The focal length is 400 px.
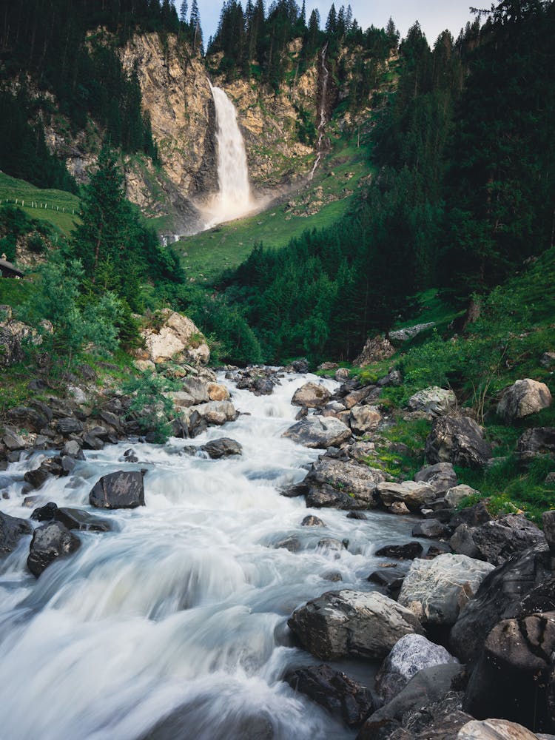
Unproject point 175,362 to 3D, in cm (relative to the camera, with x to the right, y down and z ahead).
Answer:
(-896, -62, 3566)

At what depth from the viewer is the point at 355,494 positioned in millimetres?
16188

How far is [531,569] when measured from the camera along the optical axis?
20.7ft

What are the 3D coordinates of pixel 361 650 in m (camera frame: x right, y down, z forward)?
(1.55, 5.17, 7.46)

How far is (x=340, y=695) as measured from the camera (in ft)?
21.6

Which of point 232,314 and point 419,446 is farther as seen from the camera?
point 232,314

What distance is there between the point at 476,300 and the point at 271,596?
20639 millimetres

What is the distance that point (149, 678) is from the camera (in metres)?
7.86

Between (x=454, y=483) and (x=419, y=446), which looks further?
(x=419, y=446)

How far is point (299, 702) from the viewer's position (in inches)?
271

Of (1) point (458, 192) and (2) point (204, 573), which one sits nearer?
(2) point (204, 573)

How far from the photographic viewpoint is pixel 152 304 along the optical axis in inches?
1523

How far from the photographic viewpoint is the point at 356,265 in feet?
236

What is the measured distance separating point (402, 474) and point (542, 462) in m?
5.92

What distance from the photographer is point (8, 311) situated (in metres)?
24.4

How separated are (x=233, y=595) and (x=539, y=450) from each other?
1108 cm

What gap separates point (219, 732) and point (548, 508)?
10131mm

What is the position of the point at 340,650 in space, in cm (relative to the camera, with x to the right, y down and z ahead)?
(117, 525, 757)

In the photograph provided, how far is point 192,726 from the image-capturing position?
263 inches

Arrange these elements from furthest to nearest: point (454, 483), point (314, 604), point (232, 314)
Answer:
1. point (232, 314)
2. point (454, 483)
3. point (314, 604)

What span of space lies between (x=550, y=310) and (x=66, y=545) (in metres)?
26.1

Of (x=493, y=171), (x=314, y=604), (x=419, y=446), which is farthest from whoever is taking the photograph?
(x=493, y=171)

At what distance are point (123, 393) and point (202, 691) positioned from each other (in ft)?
72.4
